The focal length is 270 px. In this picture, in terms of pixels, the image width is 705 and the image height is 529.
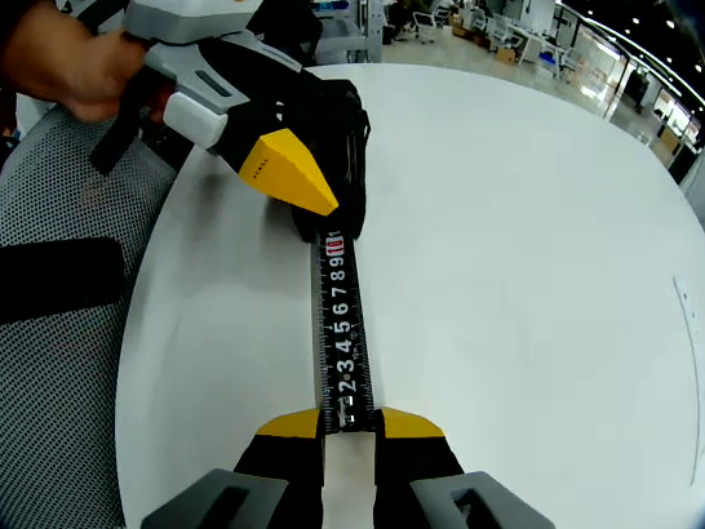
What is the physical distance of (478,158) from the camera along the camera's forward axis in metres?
0.228

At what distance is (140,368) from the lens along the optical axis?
0.434 feet

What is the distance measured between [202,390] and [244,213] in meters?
0.130

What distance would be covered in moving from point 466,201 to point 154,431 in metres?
0.274

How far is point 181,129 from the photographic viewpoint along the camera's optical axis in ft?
0.336

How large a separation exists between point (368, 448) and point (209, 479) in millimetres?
90

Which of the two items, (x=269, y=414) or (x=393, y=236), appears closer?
(x=269, y=414)

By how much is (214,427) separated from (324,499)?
7.1 centimetres

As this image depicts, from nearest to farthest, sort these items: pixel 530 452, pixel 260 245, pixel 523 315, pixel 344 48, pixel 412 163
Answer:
pixel 530 452 → pixel 523 315 → pixel 260 245 → pixel 412 163 → pixel 344 48

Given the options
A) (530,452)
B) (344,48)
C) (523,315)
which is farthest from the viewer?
(344,48)

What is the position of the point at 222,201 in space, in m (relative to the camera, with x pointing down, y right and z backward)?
(-0.052, -0.107, -0.204)

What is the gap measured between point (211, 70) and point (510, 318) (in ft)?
0.751

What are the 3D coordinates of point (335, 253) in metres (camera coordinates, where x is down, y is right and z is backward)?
(-0.006, -0.010, -0.151)

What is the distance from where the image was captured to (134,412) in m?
0.116

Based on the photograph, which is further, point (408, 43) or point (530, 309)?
point (408, 43)

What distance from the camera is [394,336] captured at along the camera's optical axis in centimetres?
14.6

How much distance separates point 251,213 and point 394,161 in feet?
0.412

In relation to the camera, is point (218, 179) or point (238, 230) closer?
point (238, 230)

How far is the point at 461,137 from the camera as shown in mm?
244

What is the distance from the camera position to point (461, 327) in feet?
0.483

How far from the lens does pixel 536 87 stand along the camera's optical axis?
2.185m

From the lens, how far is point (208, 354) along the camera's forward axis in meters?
0.141

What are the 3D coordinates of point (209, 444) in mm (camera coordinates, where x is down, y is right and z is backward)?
(99, -79, -113)
